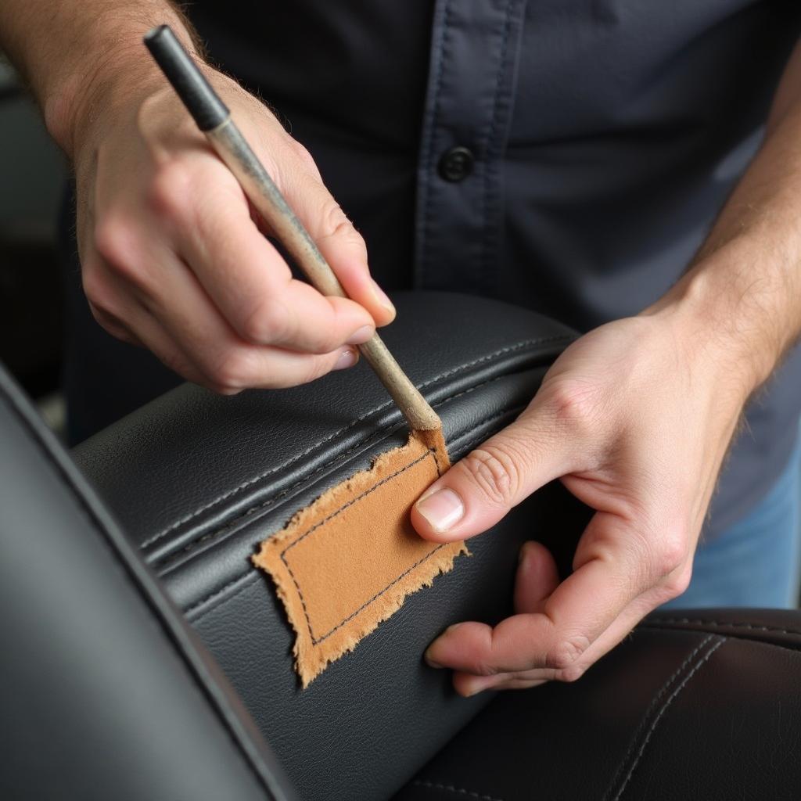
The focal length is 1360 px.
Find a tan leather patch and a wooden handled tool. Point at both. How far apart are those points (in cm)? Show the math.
Tan leather patch: pixel (357, 554), depth ≈ 53.3 cm
Wooden handled tool: pixel (275, 207), depth ≈ 49.9 cm
Difference across the image ≈ 13.4 cm
Depth difference = 53.3 − 49.9 = 3.4 cm
Straight-line distance = √(difference across the image² + depth difference²) = √(13.4² + 3.4²) = 13.8 cm
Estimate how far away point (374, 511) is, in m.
0.539
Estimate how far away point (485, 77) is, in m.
0.761
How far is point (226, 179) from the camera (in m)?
0.491
